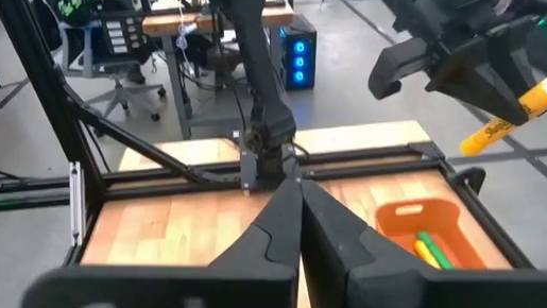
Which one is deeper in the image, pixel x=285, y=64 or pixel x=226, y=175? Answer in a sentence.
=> Pixel x=285, y=64, it's more distant.
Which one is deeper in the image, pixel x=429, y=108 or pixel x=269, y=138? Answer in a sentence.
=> Pixel x=429, y=108, it's more distant.
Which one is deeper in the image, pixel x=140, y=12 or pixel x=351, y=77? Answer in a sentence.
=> Pixel x=351, y=77, it's more distant.
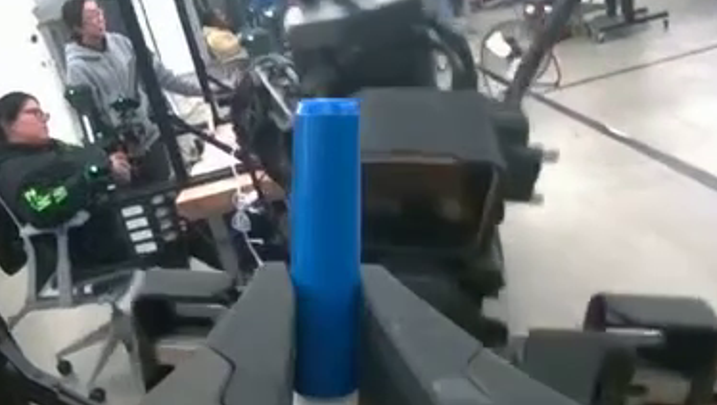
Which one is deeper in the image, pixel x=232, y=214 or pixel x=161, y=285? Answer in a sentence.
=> Pixel x=232, y=214, it's more distant.
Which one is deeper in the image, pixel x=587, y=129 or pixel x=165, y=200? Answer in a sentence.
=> Pixel x=587, y=129, it's more distant.
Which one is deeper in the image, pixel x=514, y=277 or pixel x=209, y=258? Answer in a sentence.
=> Pixel x=514, y=277, it's more distant.
